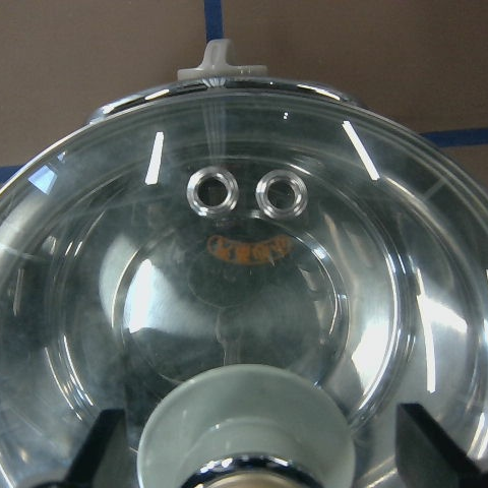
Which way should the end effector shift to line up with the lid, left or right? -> It's left for the lid.
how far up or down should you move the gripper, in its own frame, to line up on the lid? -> The lid is 2.9 centimetres up.
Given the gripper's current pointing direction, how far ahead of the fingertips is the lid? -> 10.1 centimetres along the approach axis.
